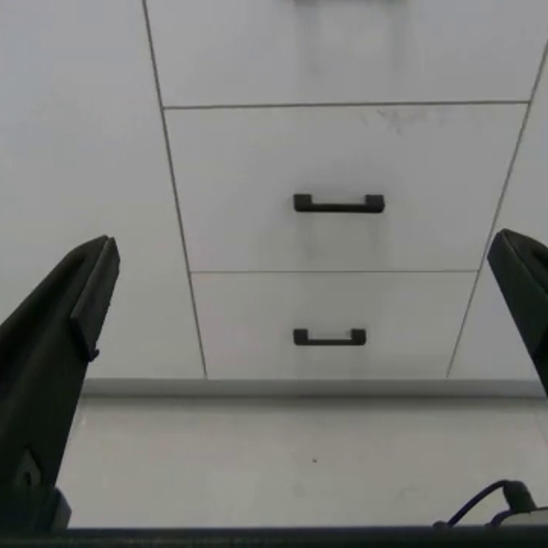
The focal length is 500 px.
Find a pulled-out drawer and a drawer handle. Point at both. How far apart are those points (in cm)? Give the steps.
Pulled-out drawer: at (349, 326), depth ≈ 71.6 cm
Drawer handle: at (372, 206), depth ≈ 57.1 cm
Offset across the image ≈ 14.9 cm
Depth offset = 71.6 - 57.1 = 14.5 cm
Straight-line distance = sqrt(offset across the image^2 + depth offset^2) = sqrt(14.9^2 + 14.5^2) = 20.8 cm
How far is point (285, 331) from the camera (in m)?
0.72
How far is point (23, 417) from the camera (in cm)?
8.1
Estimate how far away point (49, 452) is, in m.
0.09
